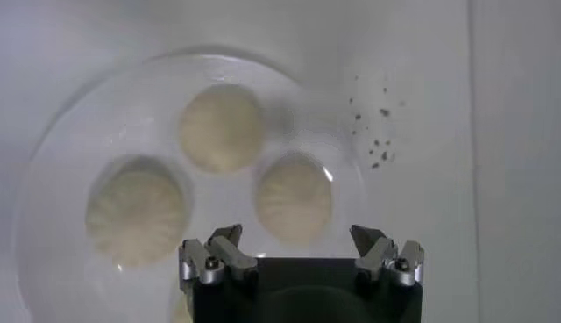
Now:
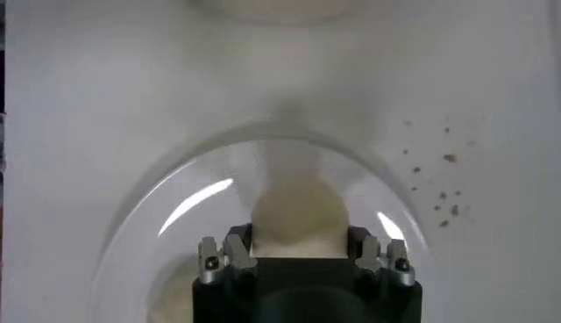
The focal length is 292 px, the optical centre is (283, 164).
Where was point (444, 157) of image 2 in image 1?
[380, 111]
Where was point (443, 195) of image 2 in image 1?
[376, 142]
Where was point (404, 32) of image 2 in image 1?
[359, 1]
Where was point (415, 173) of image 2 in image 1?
[357, 120]
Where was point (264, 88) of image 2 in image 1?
[233, 21]
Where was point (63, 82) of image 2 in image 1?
out of view
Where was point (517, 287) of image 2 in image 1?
[425, 224]
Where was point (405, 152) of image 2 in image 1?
[351, 100]
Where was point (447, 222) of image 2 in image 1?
[378, 164]
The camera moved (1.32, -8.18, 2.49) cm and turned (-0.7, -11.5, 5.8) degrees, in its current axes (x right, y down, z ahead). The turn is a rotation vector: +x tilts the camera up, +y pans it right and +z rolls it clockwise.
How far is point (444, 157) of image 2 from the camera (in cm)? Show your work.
In image 1: (380, 111)
Lens distortion: small
Corrected for the turn = (380, 111) rotated by (0.7, 11.5, -5.8) degrees = (444, 89)
Shift in y = 89 - 157 = -68 px
Pixels from centre = 89 - 164 = -75 px
Depth = (focal length * move down - pixels from centre * move ahead) / shift = (292 * (-8.18) - (-75) * 2.49) / (-68) = (-2388.56 - (-186.75)) / (-68) = -2201.81 / (-68) = 32.4 cm
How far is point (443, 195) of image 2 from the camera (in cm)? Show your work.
In image 1: (376, 142)
Lens distortion: small
Corrected for the turn = (376, 142) rotated by (0.7, 11.5, -5.8) degrees = (443, 123)
Shift in y = 123 - 195 = -72 px
Pixels from centre = 123 - 164 = -41 px
Depth = (focal length * move down - pixels from centre * move ahead) / shift = (292 * (-8.18) - (-41) * 2.49) / (-72) = (-2388.56 - (-102.09)) / (-72) = -2286.47 / (-72) = 31.8 cm
